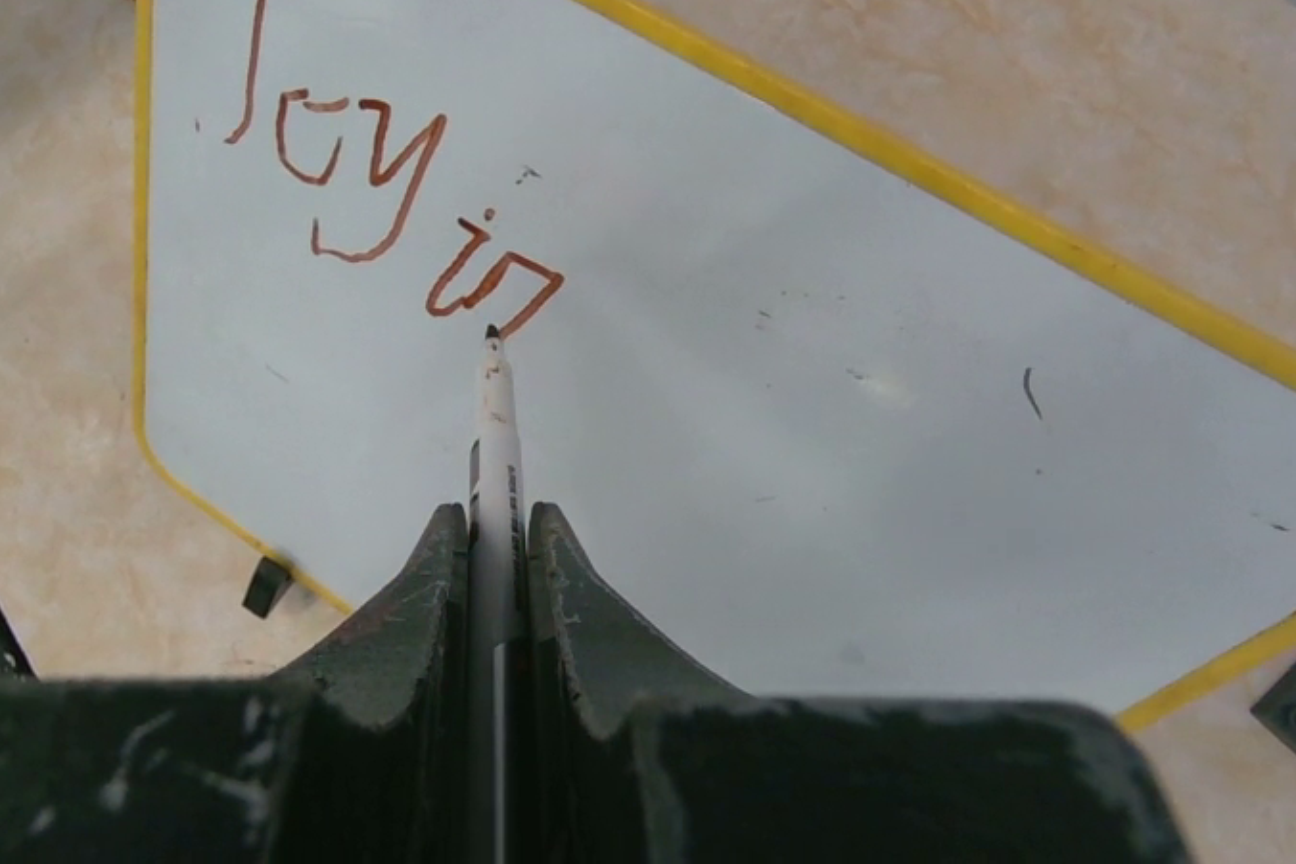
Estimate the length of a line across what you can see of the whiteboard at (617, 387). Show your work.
Actual size ≈ 33.2 cm
Endpoints: (148, 136), (1167, 681)
Apparent size = √((1167 − 148)² + (681 − 136)²) = 1156 px
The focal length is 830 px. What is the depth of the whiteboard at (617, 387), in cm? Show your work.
Distance from the camera = focal length × actual size ÷ apparent size = 830 × 33.2 ÷ 1156 = 23.8 cm
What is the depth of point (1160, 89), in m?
0.41
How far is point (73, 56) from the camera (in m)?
0.47
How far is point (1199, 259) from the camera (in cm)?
38.9
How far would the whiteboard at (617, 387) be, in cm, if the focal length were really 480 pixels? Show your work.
Distance from the camera = focal length × actual size ÷ apparent size = 480 × 33.2 ÷ 1156 = 13.8 cm
